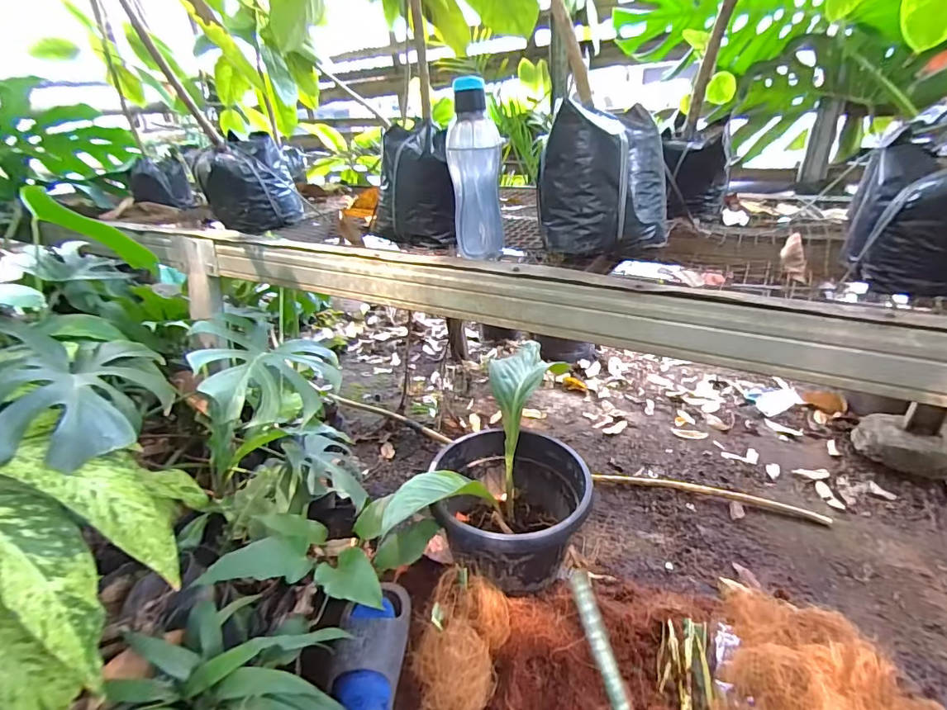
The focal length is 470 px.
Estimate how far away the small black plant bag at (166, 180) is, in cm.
140.4
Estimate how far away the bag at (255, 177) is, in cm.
102.6
